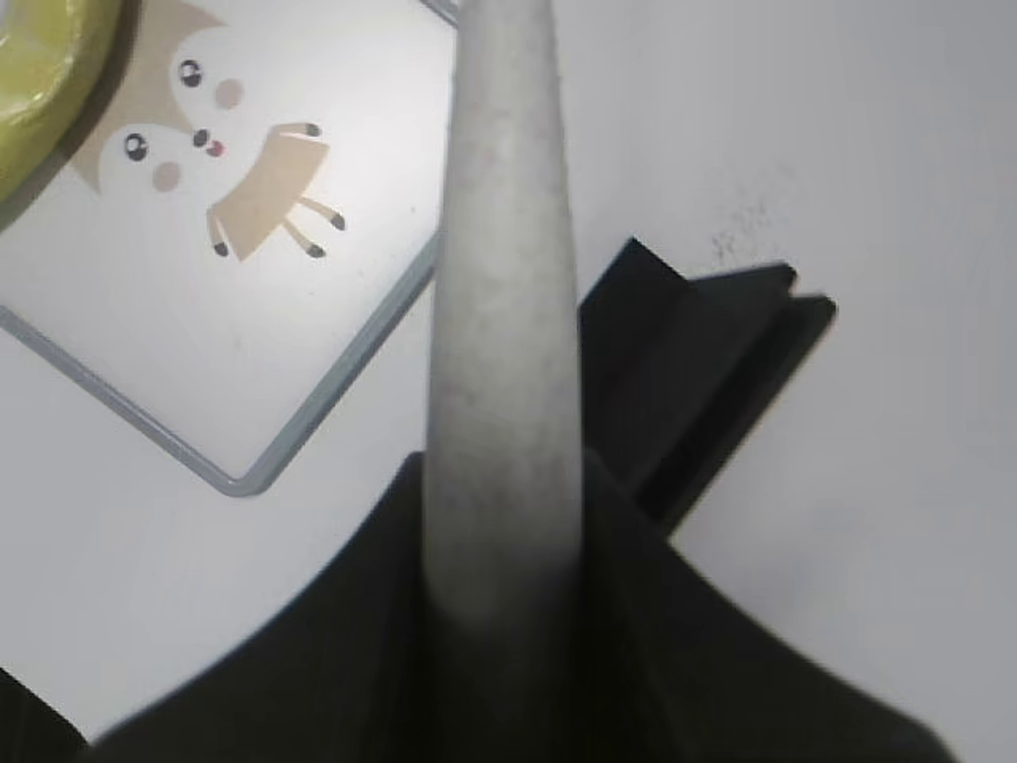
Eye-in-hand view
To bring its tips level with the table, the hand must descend two hundred eighteen millimetres.
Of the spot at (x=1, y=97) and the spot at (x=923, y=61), the spot at (x=923, y=61) is lower.
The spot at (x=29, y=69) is thirty millimetres above the table.
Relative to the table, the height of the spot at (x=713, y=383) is one hundred eighteen millimetres.
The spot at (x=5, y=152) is twenty-eight millimetres above the table.
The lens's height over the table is three hundred thirty-eight millimetres.
